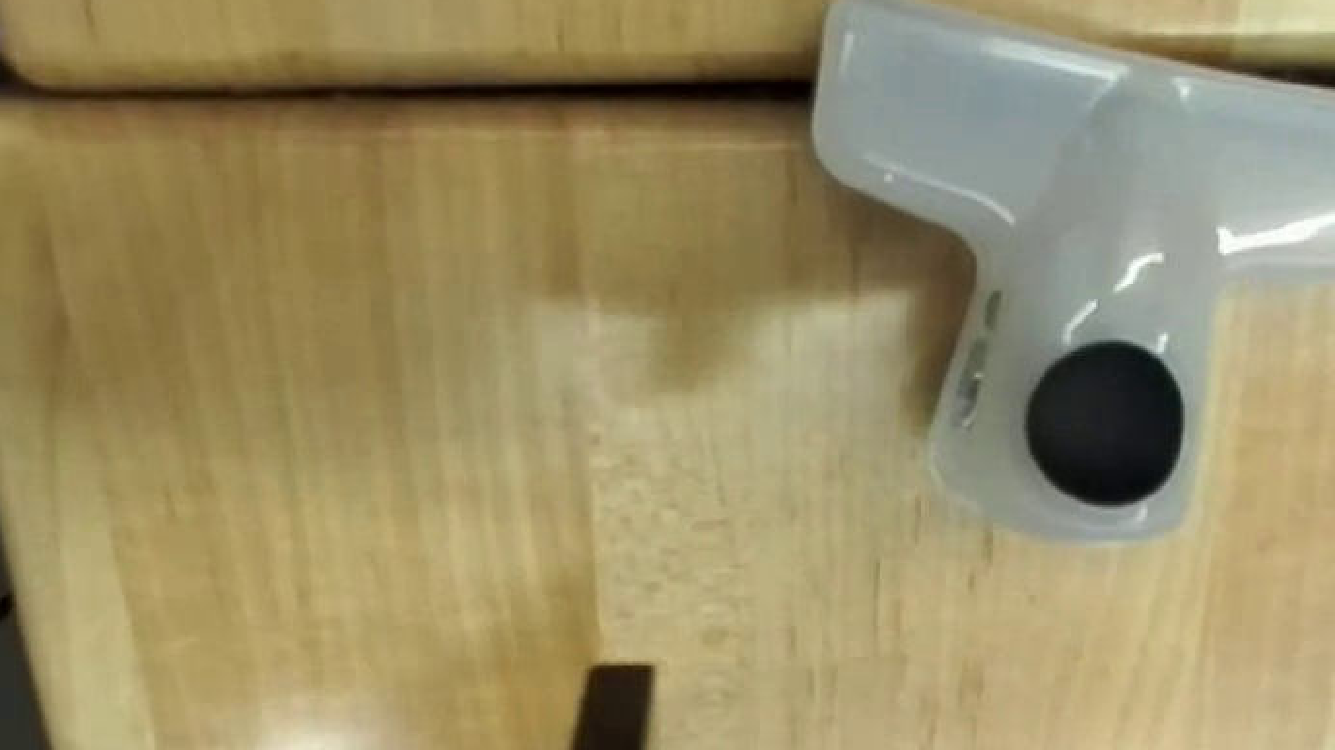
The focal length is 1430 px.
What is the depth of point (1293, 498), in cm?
23.6
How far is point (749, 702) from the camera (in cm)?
25.1
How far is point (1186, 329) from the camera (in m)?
0.188
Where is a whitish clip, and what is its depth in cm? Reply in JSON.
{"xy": [1083, 230], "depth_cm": 18.8}
